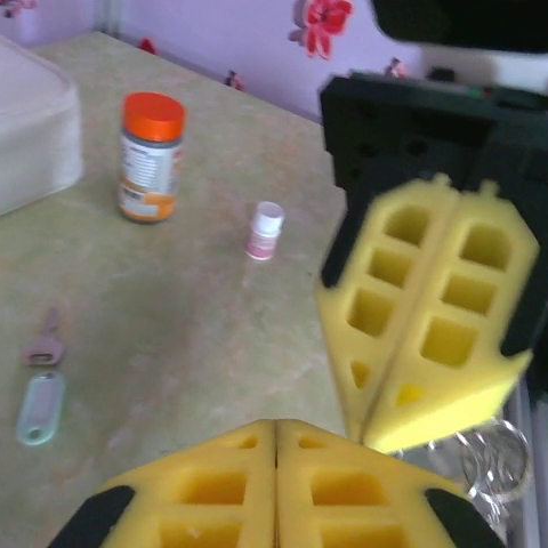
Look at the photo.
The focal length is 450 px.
Which would leave more of the scene visible when the robot holds it up to its camera, the pale green key tag at (x=39, y=417) or the bottle at (x=153, y=120)? -> the pale green key tag
To shift the view from the tiny silvery metal key at (x=45, y=353) toward the bottle at (x=153, y=120), should the camera pan left or right? -> right
If the bottle at (x=153, y=120) were pushed straight away from the tiny silvery metal key at (x=45, y=353), which way would it move from the camera's view, left or right? -> right
Suppose the lens faces south horizontally: is the pale green key tag at (x=39, y=417) more to the west or east of the image centre? -> east
Should the robot plan a wider path for the pale green key tag at (x=39, y=417) than for the bottle at (x=153, y=120)? -> no
